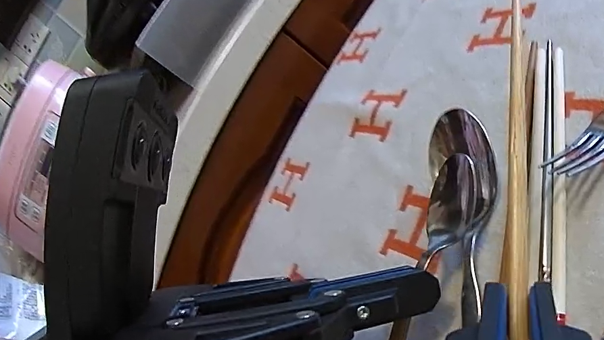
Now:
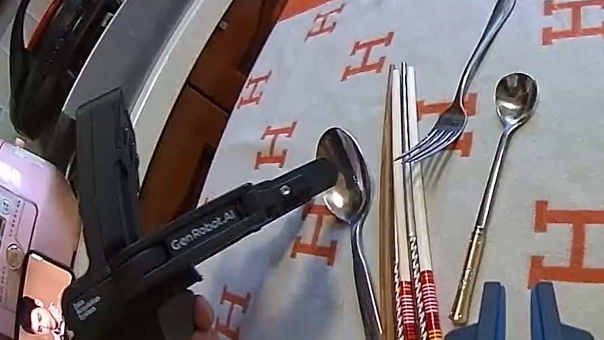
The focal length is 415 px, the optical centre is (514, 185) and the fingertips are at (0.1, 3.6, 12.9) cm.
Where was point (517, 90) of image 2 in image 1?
out of view
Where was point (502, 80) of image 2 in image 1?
out of view
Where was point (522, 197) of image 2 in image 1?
out of view
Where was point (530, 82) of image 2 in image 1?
out of view
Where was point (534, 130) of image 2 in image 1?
out of view
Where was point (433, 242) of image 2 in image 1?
[571, 279]
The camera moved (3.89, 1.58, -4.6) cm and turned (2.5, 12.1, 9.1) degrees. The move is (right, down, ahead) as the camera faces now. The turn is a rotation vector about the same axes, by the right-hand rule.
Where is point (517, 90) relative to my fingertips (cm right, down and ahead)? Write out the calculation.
Same point in image 1: out of view, so can't triangulate
Depth by eye ≈ 23.3 cm
Right of the camera ≈ 0.1 cm
Down from the camera ≈ -5.5 cm
From the fingertips = (right, down, depth) - fingertips = (0.1, -5.5, 23.3) - (0.1, 3.6, 12.9) = (0.0, -9.1, 10.4) cm
Between the fingers? no
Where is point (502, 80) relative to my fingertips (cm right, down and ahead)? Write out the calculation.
Same point in image 1: out of view, so can't triangulate
Depth by eye ≈ 23.9 cm
Right of the camera ≈ -0.7 cm
Down from the camera ≈ -6.2 cm
From the fingertips = (right, down, depth) - fingertips = (-0.7, -6.2, 23.9) - (0.1, 3.6, 12.9) = (-0.8, -9.8, 11.0) cm
Between the fingers? no
